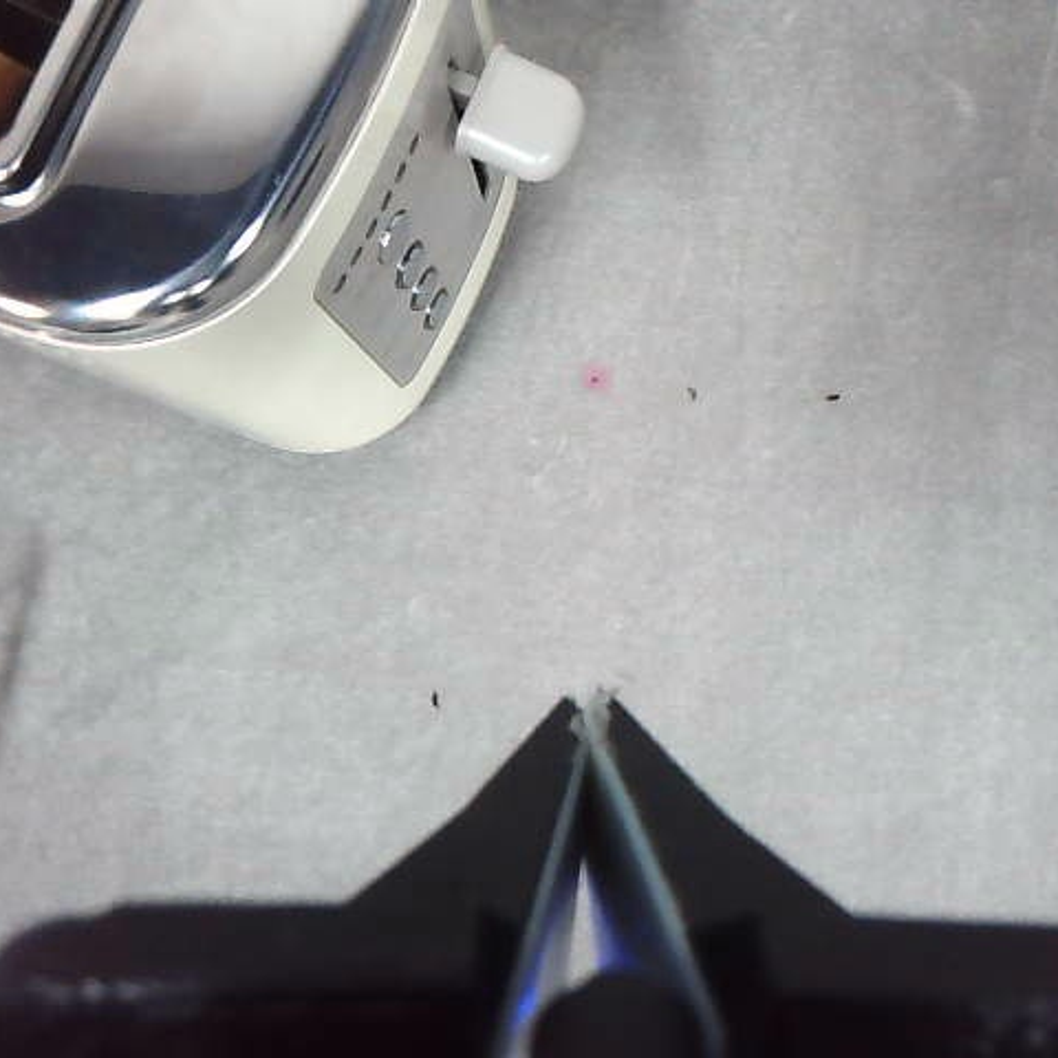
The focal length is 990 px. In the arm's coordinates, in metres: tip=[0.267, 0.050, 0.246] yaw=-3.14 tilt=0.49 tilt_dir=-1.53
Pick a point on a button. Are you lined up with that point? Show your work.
Button: pixel (408, 265)
Going straight down, the gripper lands at: (611, 671)
Gap right in the picture ≈ -0.054 m
Gap up in the picture ≈ 0.108 m
Picture right, in the arm's axes = (cos(yaw), sin(yaw)) = (cos(-3.14), sin(-3.14)) = (-1.000, -0.002)
Picture up, in the arm's axes = (-sin(yaw), cos(yaw)) = (0.002, -1.000)
Move = gap right × picture right + gap up × picture up = -0.054 × (-1.000, -0.002) + 0.108 × (0.002, -1.000) = (0.054, -0.108) m
Goal = tip + move = (0.267, 0.050) + (0.054, -0.108) = (0.321, -0.058) m
Distance to move = √(0.054² + (-0.108)²) = 0.121 m
Lined up (within 0.02 m)? 0.121 ≥ 0.02, so no
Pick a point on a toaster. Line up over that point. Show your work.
Toaster: pixel (228, 203)
Going straight down, the gripper lands at: (611, 671)
Gap right in the picture ≈ -0.072 m
Gap up in the picture ≈ 0.090 m
Picture right, in the arm's axes = (cos(yaw), sin(yaw)) = (cos(-3.14), sin(-3.14)) = (-1.000, -0.002)
Picture up, in the arm's axes = (-sin(yaw), cos(yaw)) = (0.002, -1.000)
Move = gap right × picture right + gap up × picture up = -0.072 × (-1.000, -0.002) + 0.090 × (0.002, -1.000) = (0.072, -0.090) m
Goal = tip + move = (0.267, 0.050) + (0.072, -0.090) = (0.339, -0.040) m
Distance to move = √(0.072² + (-0.090)²) = 0.115 m
Already lined up (within 0.02 m)? 0.115 ≥ 0.02, so no
